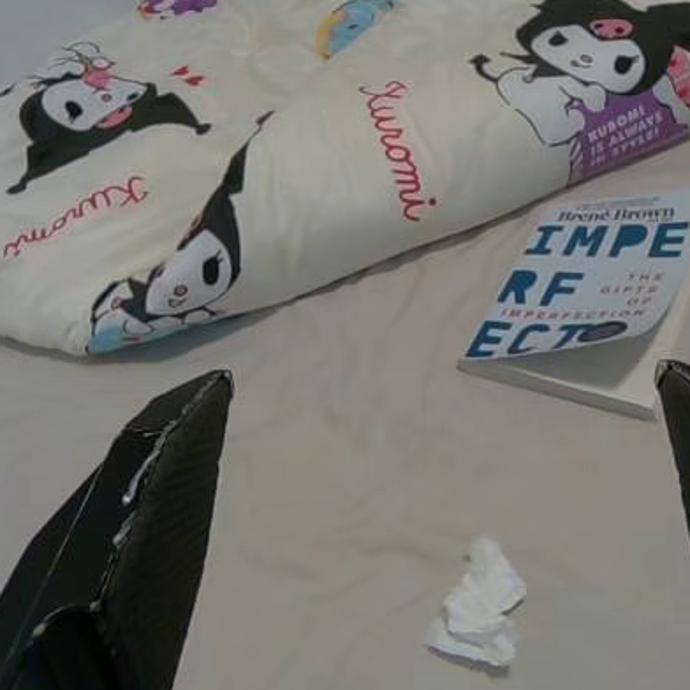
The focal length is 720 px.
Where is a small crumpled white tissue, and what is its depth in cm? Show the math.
Location: (479, 604)
Endpoints: (463, 661), (510, 564)
Span in the image = sqrt((510 - 463)**2 + (661 - 564)**2) = 108 px
Actual span ~ 5.9 cm
Distance = focal length * actual span / span in the image = 720 * 5.9 / 108 = 39.3 cm
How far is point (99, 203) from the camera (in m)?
0.72
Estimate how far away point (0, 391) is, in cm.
62.3
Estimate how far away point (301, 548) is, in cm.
46.1
